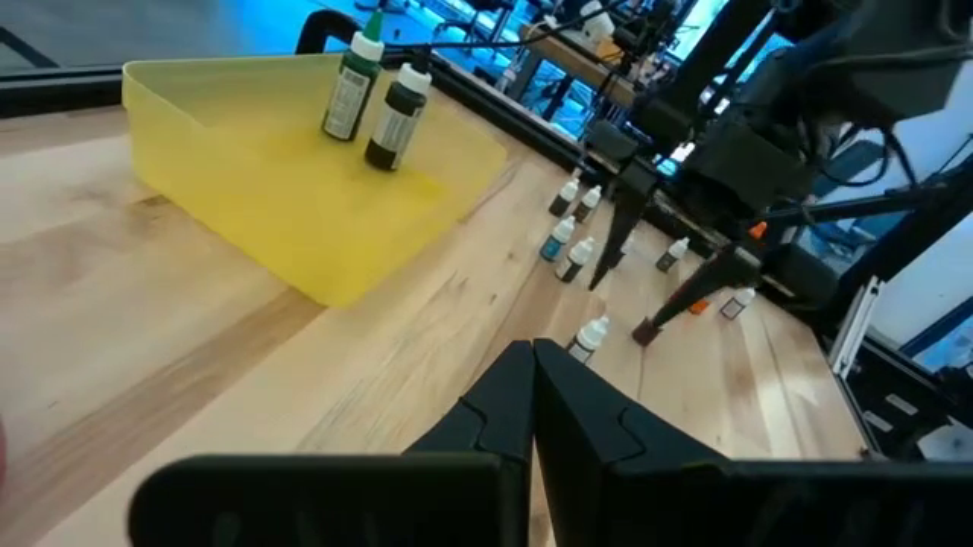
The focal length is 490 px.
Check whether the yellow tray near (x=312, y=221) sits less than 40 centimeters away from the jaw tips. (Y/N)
Y.
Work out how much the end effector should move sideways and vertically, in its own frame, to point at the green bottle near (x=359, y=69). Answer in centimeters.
Shift 12.7 centimeters to the left and 8.2 centimeters up.
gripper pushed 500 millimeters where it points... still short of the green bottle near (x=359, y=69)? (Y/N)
N.
